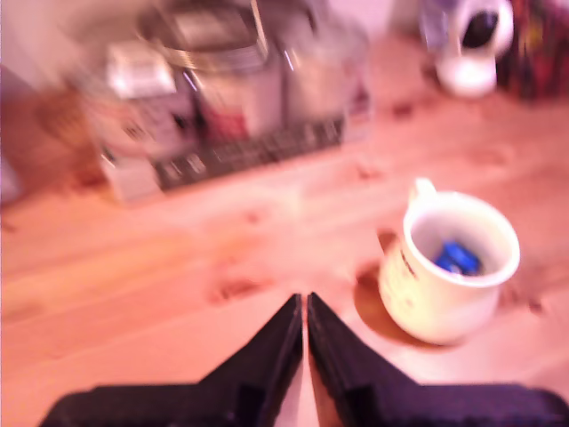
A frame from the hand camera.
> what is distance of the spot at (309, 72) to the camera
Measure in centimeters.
42.7 cm.
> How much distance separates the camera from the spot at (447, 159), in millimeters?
504 mm.
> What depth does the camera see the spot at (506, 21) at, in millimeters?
531 mm.
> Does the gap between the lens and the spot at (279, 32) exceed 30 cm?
Yes.
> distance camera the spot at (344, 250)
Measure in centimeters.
40.8 cm.
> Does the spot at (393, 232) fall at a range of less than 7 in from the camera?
No.
